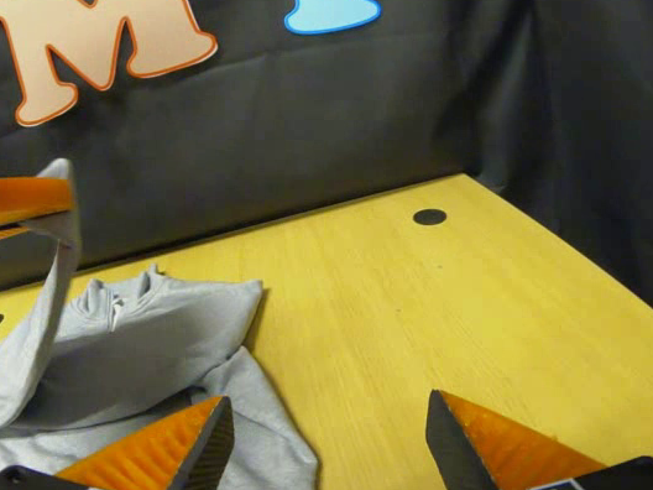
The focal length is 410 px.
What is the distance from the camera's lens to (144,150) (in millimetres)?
588

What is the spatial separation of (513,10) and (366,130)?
0.451 meters

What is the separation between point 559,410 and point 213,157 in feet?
2.015

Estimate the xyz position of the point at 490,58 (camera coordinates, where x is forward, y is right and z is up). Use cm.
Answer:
(65.0, 32.1, 41.1)

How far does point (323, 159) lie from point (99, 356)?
0.491m

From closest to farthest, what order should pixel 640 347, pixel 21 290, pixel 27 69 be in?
1. pixel 640 347
2. pixel 27 69
3. pixel 21 290

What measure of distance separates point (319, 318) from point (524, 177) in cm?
61.9

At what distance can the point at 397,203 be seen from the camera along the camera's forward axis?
2.173 ft

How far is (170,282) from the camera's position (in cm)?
51.6

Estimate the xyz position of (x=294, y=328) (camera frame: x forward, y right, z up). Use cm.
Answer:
(42.8, -3.5, -10.4)

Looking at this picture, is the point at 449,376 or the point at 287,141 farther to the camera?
the point at 287,141

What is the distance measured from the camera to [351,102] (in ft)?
2.073

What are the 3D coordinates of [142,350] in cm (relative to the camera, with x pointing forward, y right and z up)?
(40.3, -20.8, -13.7)

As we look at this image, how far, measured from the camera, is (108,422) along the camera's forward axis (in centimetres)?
31.6

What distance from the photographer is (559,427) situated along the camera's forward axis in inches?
9.91

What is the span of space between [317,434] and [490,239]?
374 millimetres

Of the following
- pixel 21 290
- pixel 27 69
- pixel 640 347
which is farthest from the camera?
pixel 21 290

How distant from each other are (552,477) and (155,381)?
0.371 meters

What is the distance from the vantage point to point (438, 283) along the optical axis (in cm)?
45.2

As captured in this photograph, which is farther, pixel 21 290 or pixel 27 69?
pixel 21 290

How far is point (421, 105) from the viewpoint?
65.8cm

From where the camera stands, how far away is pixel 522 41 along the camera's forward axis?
2.114ft

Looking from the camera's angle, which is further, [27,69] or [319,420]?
[27,69]
